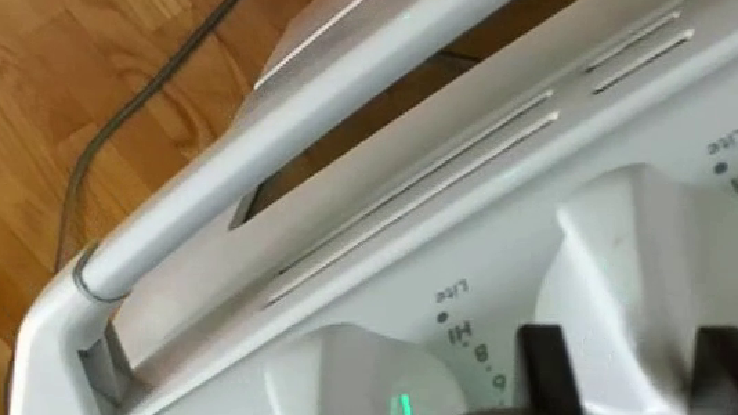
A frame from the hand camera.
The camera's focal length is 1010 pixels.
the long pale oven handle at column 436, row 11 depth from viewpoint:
270 mm
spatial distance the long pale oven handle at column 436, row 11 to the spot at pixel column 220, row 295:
148 mm
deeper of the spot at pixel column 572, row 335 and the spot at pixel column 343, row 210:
the spot at pixel column 343, row 210
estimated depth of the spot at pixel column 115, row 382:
346 mm
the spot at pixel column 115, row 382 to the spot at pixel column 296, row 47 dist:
482 mm
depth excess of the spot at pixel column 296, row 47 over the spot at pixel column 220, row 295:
422 mm
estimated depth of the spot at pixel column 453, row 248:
252 mm
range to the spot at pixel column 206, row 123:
1169 mm
